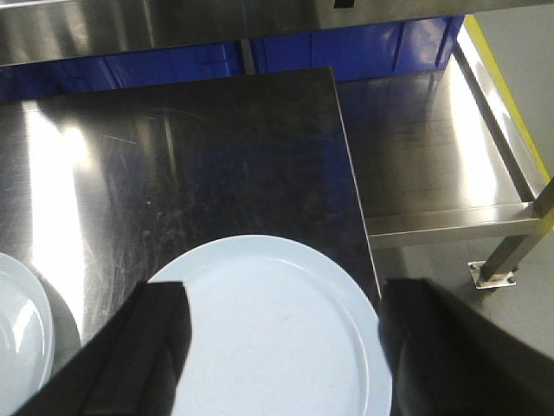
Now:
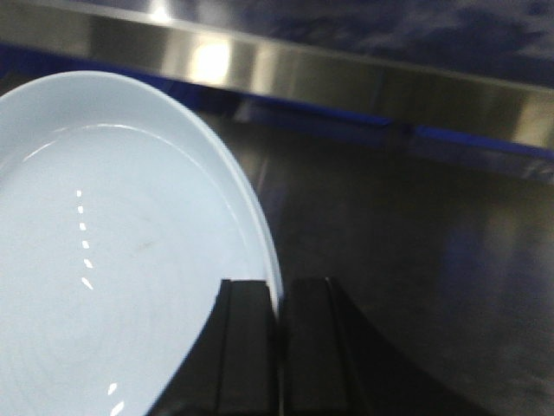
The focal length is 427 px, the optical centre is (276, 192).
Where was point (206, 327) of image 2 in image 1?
on the gripper
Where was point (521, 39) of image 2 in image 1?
out of view
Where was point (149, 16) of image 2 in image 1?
out of view
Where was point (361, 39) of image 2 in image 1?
out of view
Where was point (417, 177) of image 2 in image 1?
[214, 89]
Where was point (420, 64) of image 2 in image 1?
out of view
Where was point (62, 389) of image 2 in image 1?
out of view
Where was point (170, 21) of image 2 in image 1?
out of view
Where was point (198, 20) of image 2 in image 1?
out of view
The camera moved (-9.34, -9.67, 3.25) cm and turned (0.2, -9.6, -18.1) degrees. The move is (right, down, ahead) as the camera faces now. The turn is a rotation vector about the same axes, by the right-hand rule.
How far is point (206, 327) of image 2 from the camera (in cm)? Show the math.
Match in image 1: it moves with the camera, so can't triangulate
Depth ≈ 9.2 cm
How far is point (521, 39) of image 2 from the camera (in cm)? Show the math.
Match in image 1: out of view, so can't triangulate
Depth ≈ 40.4 cm
